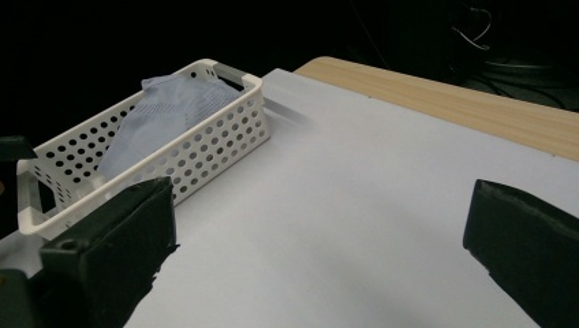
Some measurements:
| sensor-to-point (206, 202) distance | 324mm |
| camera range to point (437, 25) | 1147mm |
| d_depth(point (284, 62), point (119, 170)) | 1027mm |
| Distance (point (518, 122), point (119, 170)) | 438mm |
